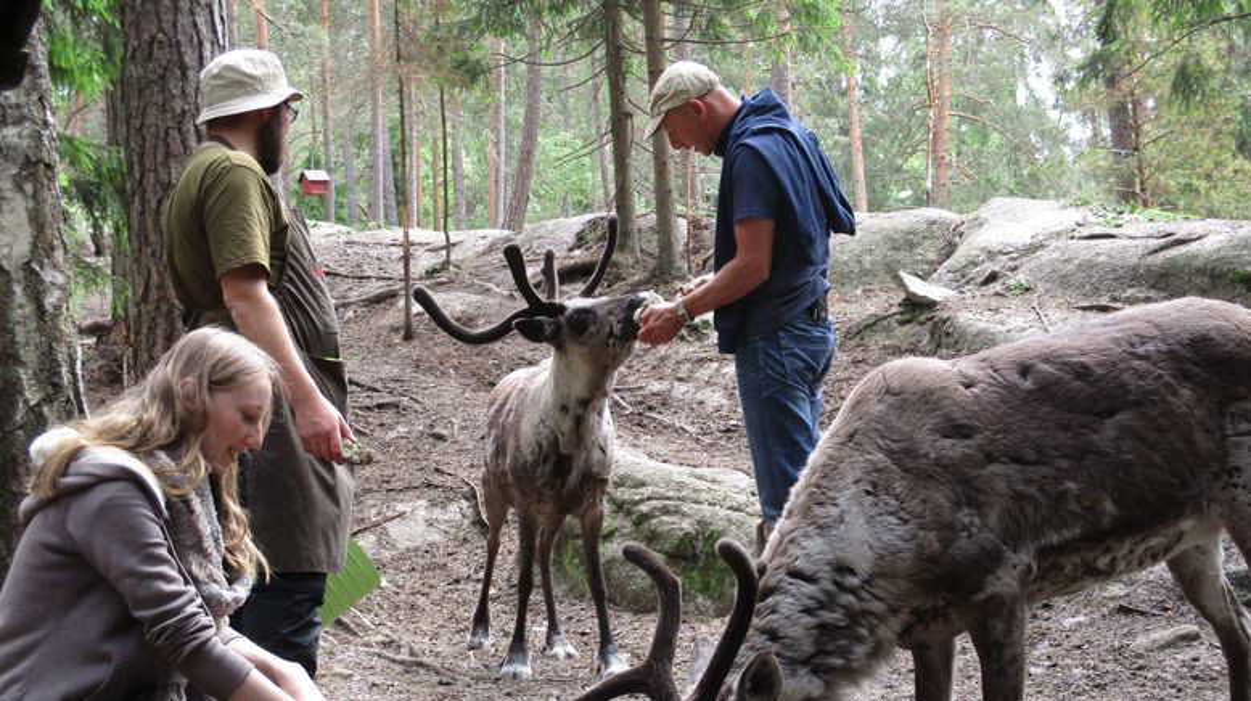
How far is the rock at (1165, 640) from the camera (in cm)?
577.3
